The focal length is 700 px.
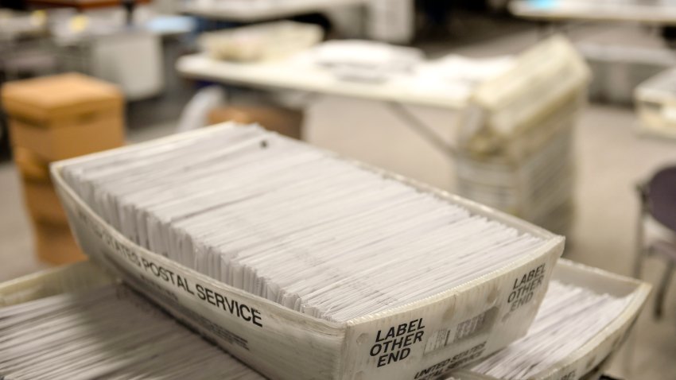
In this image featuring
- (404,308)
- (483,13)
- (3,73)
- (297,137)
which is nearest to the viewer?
(404,308)

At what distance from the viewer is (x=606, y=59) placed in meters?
5.71

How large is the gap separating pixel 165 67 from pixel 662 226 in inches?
229

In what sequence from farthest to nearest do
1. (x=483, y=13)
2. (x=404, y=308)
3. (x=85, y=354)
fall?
(x=483, y=13), (x=85, y=354), (x=404, y=308)

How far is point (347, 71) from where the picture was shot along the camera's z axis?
316 centimetres

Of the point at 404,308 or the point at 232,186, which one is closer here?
the point at 404,308

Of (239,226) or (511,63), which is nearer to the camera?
(239,226)

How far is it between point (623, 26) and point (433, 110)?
14.9ft

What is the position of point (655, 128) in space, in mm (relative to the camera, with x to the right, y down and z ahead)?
(1089, -211, 2391)

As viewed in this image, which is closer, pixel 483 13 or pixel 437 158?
pixel 437 158

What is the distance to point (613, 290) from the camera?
1067 millimetres

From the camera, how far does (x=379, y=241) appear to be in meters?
0.89

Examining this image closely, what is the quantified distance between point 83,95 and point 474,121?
1636 mm

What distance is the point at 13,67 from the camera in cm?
475

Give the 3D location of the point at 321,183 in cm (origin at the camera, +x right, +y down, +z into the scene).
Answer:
(-2, -1, 104)

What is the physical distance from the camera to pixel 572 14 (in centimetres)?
491

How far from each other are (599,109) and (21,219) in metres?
4.27

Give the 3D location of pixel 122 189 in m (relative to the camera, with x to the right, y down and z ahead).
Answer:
(-0.31, 0.00, 1.00)

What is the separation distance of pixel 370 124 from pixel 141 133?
1.70 metres

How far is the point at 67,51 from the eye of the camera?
5.21 metres

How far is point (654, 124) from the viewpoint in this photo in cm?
242

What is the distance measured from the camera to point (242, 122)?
11.0 feet

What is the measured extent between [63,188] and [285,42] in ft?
8.85
